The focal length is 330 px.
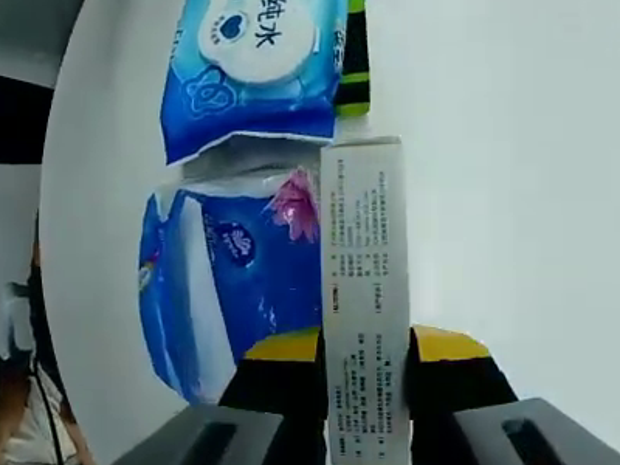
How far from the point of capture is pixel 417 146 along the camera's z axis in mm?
165

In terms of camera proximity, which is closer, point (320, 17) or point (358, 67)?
point (320, 17)

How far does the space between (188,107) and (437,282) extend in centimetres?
16.6

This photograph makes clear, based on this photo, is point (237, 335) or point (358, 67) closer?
point (237, 335)

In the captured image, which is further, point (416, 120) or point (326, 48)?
point (416, 120)

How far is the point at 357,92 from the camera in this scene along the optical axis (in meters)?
0.164

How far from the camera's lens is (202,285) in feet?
0.448

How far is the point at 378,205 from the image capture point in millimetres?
103

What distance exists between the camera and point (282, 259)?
136mm

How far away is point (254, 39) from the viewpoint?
151 millimetres

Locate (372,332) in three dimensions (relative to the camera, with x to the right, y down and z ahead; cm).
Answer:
(1.9, 3.2, 9.9)

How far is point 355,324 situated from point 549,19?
226mm

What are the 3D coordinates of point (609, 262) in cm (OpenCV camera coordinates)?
(17.9, 2.7, 13.6)

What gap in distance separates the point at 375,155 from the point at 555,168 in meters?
0.124

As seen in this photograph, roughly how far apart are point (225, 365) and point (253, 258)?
50 mm

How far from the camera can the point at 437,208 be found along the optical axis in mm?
164

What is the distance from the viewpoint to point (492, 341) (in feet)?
0.515

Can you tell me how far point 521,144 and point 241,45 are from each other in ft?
0.548

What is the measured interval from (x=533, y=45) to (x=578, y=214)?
11.2 cm

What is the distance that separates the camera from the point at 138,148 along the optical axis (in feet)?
0.696

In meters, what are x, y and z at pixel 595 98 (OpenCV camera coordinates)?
(0.180, -0.080, 0.134)
